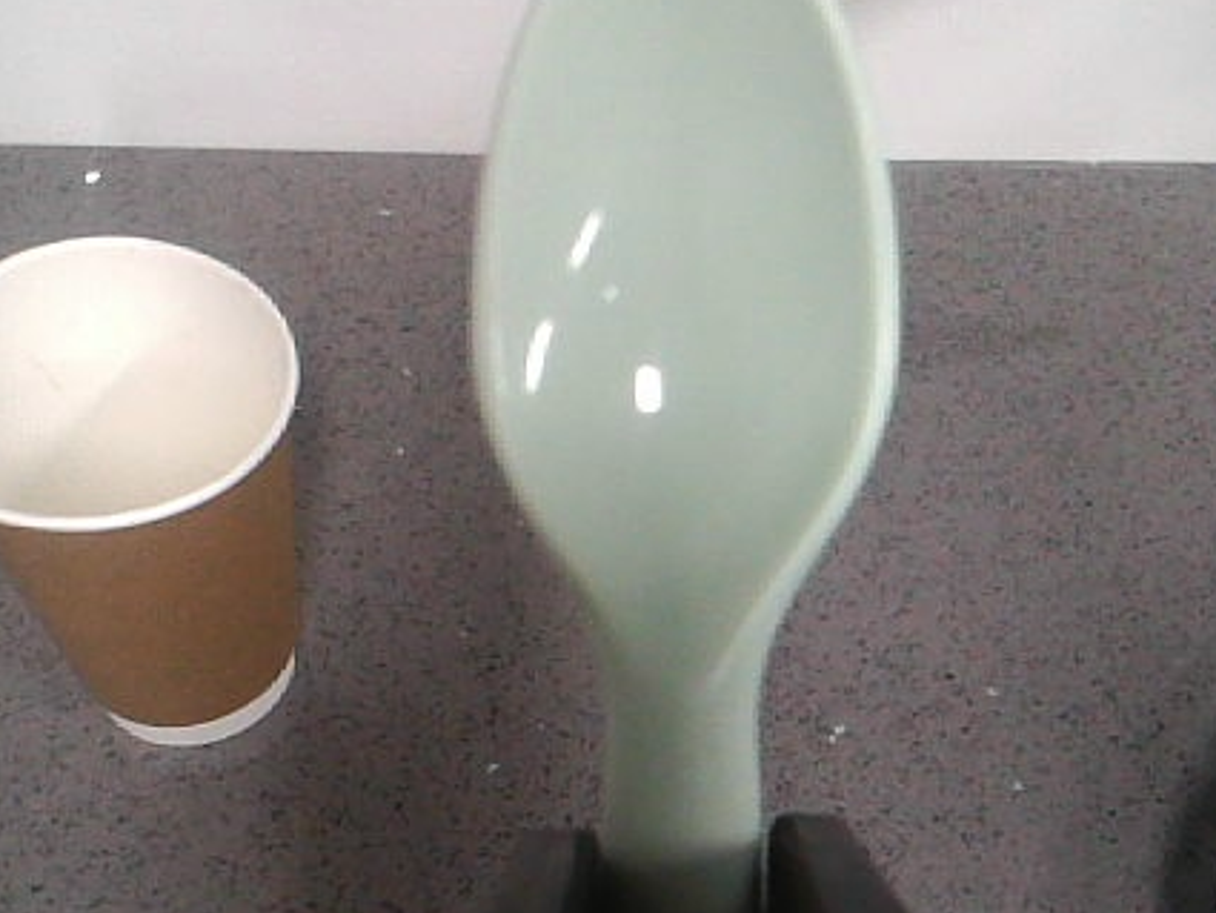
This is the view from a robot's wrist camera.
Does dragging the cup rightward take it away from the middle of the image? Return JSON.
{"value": "no"}

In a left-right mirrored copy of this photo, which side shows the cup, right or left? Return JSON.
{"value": "right"}

